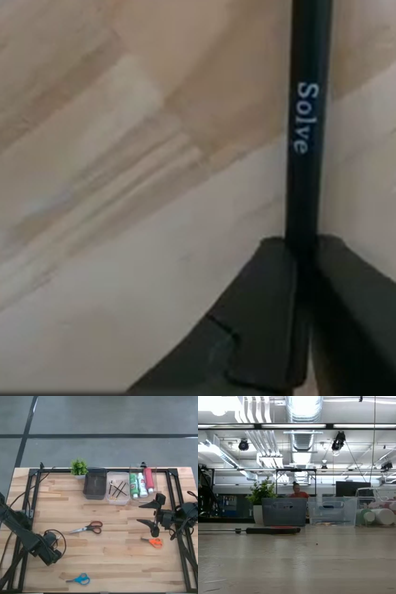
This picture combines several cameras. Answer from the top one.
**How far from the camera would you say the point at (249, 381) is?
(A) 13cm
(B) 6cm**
B

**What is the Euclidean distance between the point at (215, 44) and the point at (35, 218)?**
5cm

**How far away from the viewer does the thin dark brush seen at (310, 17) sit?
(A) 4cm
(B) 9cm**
B

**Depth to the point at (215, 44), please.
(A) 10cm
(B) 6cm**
A

